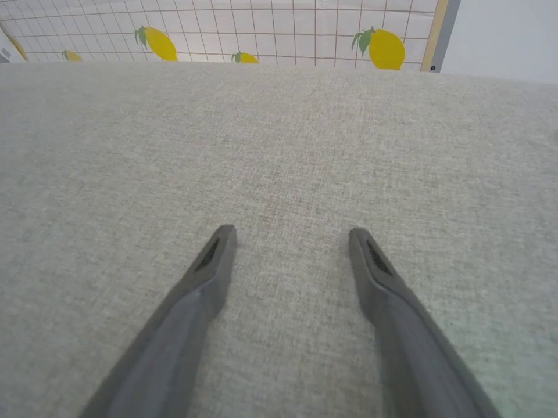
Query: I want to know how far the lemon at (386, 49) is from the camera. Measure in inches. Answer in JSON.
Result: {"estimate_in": 24.9}
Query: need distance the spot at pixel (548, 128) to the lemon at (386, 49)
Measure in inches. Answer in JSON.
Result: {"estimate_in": 22.9}
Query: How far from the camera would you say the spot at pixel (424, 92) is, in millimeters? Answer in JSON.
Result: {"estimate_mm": 184}
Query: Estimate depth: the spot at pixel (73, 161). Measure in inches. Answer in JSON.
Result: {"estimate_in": 6.0}
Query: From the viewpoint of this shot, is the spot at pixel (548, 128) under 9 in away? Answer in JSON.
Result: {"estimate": true}
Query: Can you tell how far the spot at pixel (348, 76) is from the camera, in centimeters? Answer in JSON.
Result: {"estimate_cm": 20.5}
